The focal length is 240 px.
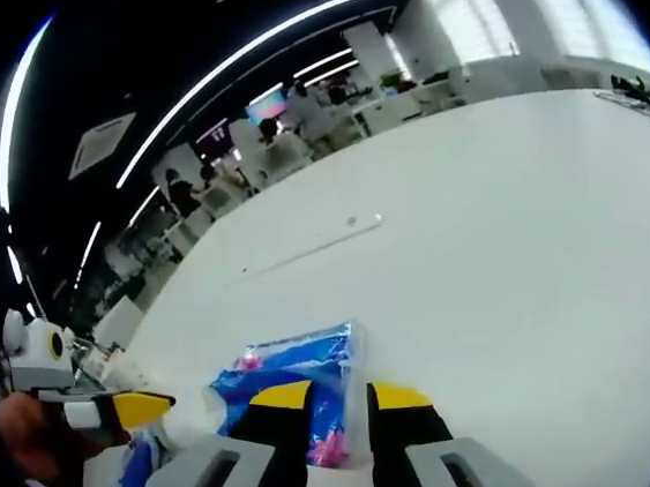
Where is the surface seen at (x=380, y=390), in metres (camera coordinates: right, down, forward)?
(0.023, 0.062, 0.088)

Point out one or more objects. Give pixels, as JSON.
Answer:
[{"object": "packet", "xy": [289, 377]}]

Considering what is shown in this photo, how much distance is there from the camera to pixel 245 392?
162 millimetres

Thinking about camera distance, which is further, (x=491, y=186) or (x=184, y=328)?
(x=184, y=328)

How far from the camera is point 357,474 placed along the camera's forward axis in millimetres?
95

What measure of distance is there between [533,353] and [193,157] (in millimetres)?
5359

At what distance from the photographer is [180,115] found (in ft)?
12.223

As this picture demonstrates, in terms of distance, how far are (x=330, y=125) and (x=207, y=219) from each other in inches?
82.51

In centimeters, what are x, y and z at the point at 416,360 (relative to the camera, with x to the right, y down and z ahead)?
(6.2, 7.8, 14.3)

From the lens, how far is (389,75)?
2.793 metres

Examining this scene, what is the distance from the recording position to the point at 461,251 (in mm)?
199

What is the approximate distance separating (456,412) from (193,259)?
82.0 centimetres

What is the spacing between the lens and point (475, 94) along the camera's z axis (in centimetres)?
207.4

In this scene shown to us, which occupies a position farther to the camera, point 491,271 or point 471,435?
point 491,271

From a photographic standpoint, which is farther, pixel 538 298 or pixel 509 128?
pixel 509 128

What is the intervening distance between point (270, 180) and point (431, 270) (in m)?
2.538

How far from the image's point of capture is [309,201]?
52.2 centimetres

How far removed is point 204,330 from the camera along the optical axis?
0.323 metres
